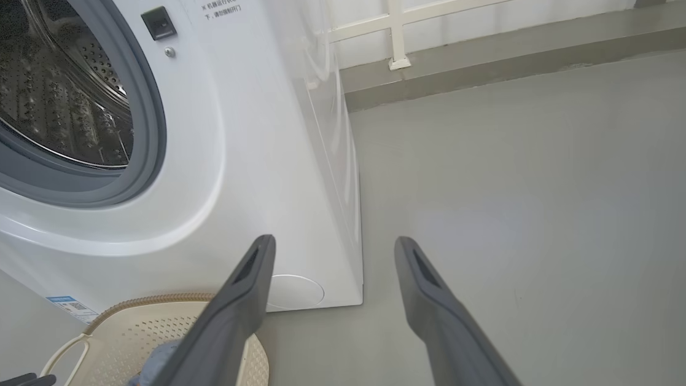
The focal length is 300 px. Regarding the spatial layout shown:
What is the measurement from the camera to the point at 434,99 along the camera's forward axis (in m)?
0.965

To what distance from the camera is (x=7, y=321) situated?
25.04 inches

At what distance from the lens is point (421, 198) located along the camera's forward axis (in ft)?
2.126

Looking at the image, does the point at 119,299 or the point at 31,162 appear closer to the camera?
the point at 31,162

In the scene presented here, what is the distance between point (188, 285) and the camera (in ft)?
1.454

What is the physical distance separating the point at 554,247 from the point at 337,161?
15.05 inches

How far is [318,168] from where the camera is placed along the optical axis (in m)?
0.301

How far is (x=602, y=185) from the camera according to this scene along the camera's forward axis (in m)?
0.569

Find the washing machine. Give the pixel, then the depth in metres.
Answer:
(239, 128), 0.270 metres

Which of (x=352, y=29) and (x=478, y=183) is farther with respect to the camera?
(x=352, y=29)

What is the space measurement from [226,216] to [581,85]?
96.8 centimetres

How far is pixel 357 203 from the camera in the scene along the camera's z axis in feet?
1.922

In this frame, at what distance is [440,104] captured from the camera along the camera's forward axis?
3.050ft

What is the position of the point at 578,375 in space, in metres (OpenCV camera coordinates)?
(0.281, 0.218, 0.366)

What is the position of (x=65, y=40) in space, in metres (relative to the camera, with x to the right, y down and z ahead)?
(-0.525, -0.290, 0.521)

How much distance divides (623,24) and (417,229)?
95.7 centimetres

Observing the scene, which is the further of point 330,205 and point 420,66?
point 420,66

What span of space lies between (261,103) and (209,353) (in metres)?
0.227
